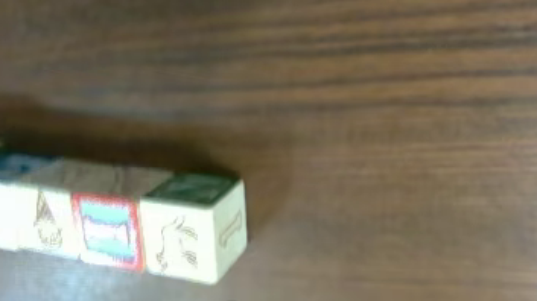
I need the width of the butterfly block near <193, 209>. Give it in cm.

4.0 centimetres

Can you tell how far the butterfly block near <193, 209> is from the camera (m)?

0.173 metres

